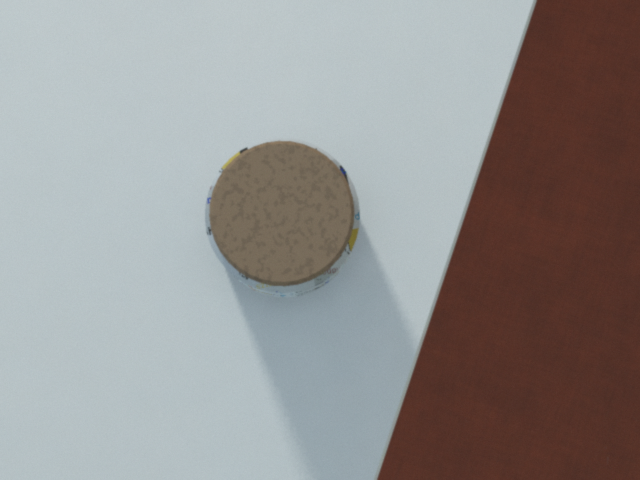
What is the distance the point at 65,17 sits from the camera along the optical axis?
3.761ft

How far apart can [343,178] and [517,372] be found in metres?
0.988

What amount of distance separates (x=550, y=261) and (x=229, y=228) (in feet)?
3.303

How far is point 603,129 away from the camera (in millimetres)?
1996

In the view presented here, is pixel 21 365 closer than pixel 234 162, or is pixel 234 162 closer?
pixel 234 162

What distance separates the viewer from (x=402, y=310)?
44.74 inches

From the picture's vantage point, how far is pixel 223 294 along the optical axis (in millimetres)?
1137

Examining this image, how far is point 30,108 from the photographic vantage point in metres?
1.143

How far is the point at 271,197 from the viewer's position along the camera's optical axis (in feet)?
3.367

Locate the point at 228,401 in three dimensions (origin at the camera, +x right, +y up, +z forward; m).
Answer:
(-0.055, -0.098, 1.133)

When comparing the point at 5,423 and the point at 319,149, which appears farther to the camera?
the point at 5,423

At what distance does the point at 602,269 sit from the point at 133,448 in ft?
3.133

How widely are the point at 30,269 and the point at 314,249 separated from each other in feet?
0.679

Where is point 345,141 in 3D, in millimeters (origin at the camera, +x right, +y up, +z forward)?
(16, 60, 1142)

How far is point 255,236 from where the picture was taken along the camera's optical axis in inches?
40.35

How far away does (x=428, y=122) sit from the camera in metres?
1.143

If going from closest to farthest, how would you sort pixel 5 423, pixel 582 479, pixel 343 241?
pixel 343 241 < pixel 5 423 < pixel 582 479
